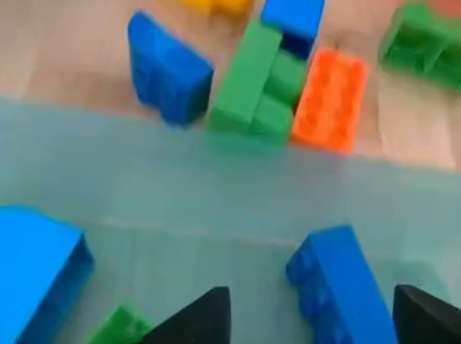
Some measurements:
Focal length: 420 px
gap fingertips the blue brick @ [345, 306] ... 5.8 cm
